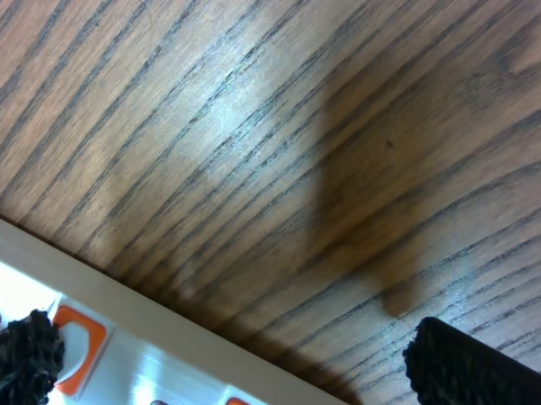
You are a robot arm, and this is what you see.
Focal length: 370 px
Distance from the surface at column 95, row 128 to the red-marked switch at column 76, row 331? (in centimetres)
About 5.7 centimetres, straight-line.
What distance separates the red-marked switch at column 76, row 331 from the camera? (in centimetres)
Around 9.6 centimetres.
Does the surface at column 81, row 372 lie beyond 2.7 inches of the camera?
Yes.
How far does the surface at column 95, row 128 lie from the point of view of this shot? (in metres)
Estimated at 0.102 metres.
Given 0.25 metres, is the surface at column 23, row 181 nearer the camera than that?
Yes.
